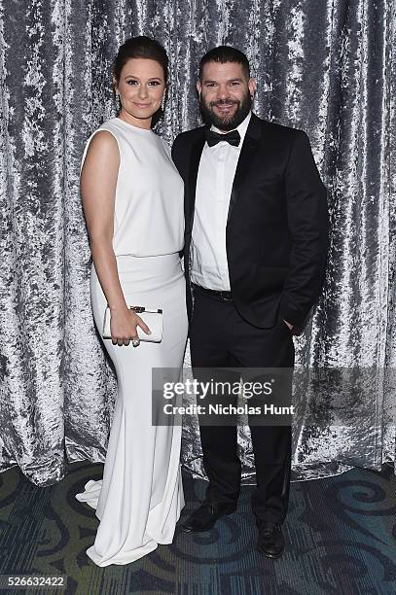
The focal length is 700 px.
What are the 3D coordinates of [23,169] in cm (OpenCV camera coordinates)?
(-77, -57, 310)

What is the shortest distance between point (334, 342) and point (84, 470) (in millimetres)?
1365

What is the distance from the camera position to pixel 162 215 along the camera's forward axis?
259cm

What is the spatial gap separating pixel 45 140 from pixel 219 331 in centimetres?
117

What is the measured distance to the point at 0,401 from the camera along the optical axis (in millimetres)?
3363

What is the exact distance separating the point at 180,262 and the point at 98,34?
43.3 inches

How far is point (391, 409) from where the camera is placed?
347cm

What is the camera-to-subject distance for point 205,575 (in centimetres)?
258

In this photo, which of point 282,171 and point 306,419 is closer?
point 282,171

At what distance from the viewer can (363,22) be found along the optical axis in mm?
3004

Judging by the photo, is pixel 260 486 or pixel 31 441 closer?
pixel 260 486

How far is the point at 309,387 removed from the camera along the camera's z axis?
3.42m

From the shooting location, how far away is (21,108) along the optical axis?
3049 mm

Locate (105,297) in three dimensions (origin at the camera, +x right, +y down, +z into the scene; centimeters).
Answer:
(-34, 0, 256)

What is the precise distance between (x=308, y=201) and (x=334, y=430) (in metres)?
1.35

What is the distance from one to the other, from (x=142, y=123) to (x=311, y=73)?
877mm

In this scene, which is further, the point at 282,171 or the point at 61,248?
the point at 61,248

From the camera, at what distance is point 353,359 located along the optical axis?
3.38 metres

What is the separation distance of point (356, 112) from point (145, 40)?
105cm

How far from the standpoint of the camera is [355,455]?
11.3 ft

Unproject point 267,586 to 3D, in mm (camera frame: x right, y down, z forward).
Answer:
(249, 1045, 2516)
